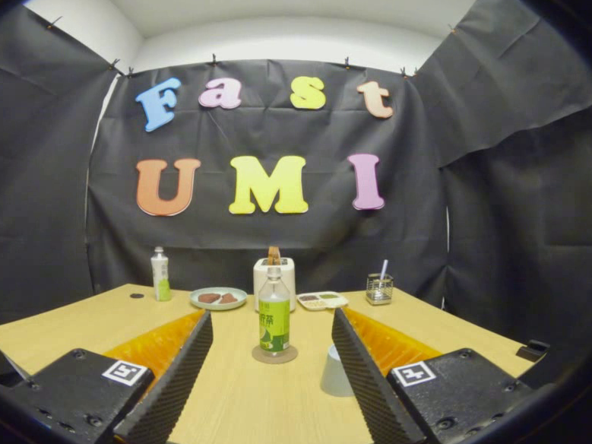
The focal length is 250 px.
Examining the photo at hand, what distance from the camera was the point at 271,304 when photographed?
0.442 m

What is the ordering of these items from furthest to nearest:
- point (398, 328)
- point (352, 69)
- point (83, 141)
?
point (352, 69), point (83, 141), point (398, 328)

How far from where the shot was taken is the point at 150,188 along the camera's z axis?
98.5 cm

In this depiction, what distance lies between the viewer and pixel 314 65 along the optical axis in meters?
1.122

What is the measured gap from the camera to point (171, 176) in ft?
3.324

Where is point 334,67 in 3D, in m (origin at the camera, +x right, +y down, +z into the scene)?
(0.248, -1.025, 1.137)

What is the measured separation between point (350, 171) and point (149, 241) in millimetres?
1006

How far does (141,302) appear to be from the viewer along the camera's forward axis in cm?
69.0

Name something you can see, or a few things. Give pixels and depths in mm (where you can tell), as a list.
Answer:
- round brown coaster (275, 354): 431 mm
- pale grey cup (336, 372): 287 mm
- clear bottle (275, 313)
- wooden table (254, 408)
- white toaster-like box (288, 273): 716 mm
- divided tray (321, 300): 789 mm

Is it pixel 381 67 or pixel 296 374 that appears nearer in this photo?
pixel 296 374

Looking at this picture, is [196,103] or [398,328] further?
[196,103]

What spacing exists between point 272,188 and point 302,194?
139mm

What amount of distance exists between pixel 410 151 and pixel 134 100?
155.6cm

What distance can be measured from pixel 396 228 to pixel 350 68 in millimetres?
1087

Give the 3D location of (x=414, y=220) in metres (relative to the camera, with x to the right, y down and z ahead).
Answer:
(0.603, -0.003, 1.141)

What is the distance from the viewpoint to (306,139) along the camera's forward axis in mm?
1103

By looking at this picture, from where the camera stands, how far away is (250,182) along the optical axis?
1.071m

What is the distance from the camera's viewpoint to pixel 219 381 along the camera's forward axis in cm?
31.8
